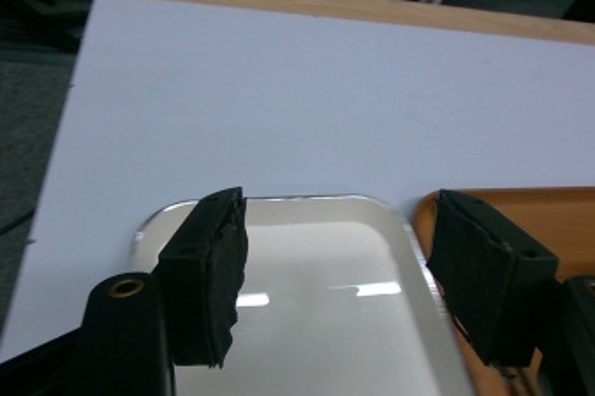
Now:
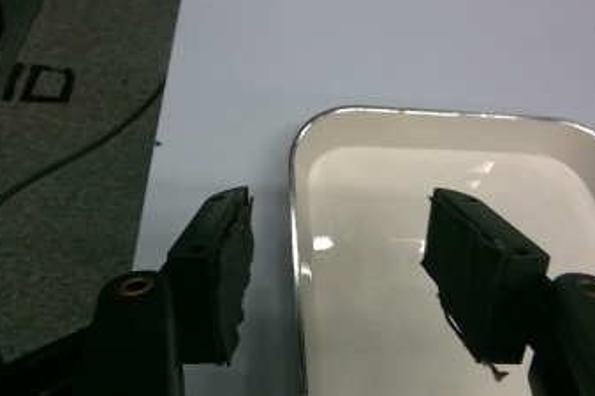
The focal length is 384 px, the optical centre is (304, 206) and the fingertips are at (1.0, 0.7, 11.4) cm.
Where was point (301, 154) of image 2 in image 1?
[144, 246]
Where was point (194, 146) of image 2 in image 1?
[66, 242]
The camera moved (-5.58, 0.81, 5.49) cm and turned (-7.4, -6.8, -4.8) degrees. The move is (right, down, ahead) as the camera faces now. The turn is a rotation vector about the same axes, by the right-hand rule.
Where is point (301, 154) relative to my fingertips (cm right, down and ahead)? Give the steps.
In image 1: (144, 246)
Lens distortion: small
With the camera's turn undone = (144, 246) rotated by (7.4, 6.8, 4.8) degrees = (195, 185)
Shift in x = 195 - 301 = -106 px
Pixels from centre = 195 - 304 = -109 px
Depth = (focal length * move right - pixels from centre * move ahead) / shift = (384 * (-5.58) - (-109) * 5.49) / (-106) = (-2142.72 - (-598.41)) / (-106) = -1544.31 / (-106) = 14.6 cm
Right of the camera = (x - centre x) * depth / focal length = (301 - 304) * 14.6 / 384 = -0.1 cm
Down from the camera = (y - centre y) * depth / focal length = (154 - 206) * 14.6 / 384 = -2.0 cm
From the fingertips = (right, down, depth) - fingertips = (-0.1, -2.0, 14.6) - (1.0, 0.7, 11.4) = (-1.1, -2.7, 3.2) cm
Between the fingers? no
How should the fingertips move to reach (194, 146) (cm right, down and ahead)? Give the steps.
In image 1: (66, 242)
Lens distortion: small
With the camera's turn undone = (66, 242) rotated by (7.4, 6.8, 4.8) degrees = (125, 175)
Shift in x = 125 - 194 = -69 px
Pixels from centre = 125 - 304 = -179 px
Depth = (focal length * move right - pixels from centre * move ahead) / shift = (384 * (-5.58) - (-179) * 5.49) / (-69) = (-2142.72 - (-982.71)) / (-69) = -1160.01 / (-69) = 16.8 cm
Right of the camera = (x - centre x) * depth / focal length = (194 - 304) * 16.8 / 384 = -4.8 cm
Down from the camera = (y - centre y) * depth / focal length = (146 - 206) * 16.8 / 384 = -2.6 cm
From the fingertips = (right, down, depth) - fingertips = (-4.8, -2.6, 16.8) - (1.0, 0.7, 11.4) = (-5.8, -3.3, 5.4) cm
Between the fingers? no
